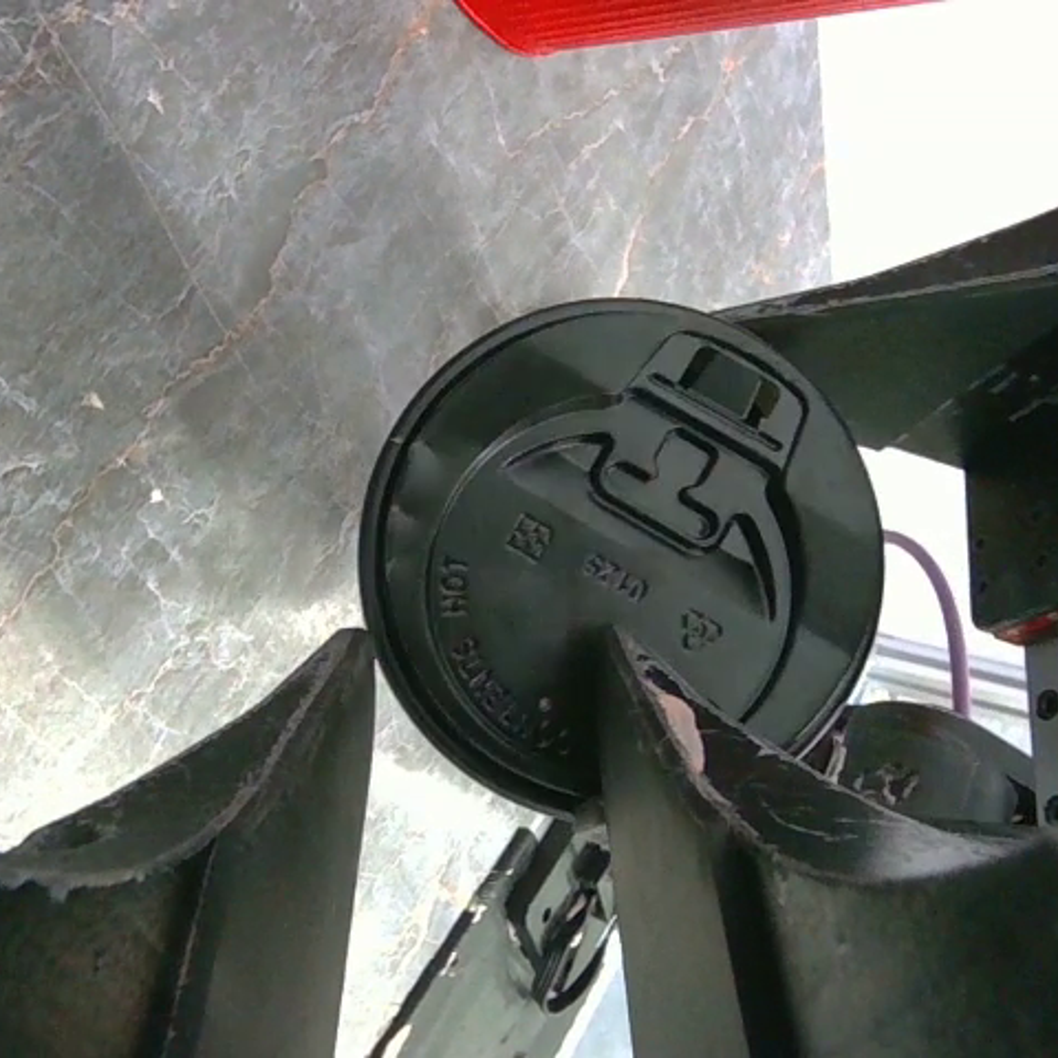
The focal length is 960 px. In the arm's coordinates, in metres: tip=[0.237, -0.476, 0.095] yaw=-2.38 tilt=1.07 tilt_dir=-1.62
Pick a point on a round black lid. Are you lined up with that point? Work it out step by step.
Round black lid: at (627, 554)
Where the gripper would land if it went straight down: (481, 650)
Error right in the picture ≈ 0.022 m
Error up in the picture ≈ 0.013 m
Picture right, in the arm's axes = (cos(yaw), sin(yaw)) = (cos(-2.38), sin(-2.38)) = (-0.724, -0.690)
Picture up, in the arm's axes = (-sin(yaw), cos(yaw)) = (0.690, -0.724)
Move = error right · picture right + error up · picture up = 0.022 · (-0.724, -0.690) + 0.013 · (0.690, -0.724) = (-0.007, -0.025) m
New position = tip + move = (0.237, -0.476) + (-0.007, -0.025) = (0.230, -0.501) m
Distance to move = √((-0.007)² + (-0.025)²) = 0.026 m
Lined up (within 0.02 m)? 0.026 ≥ 0.02, so no
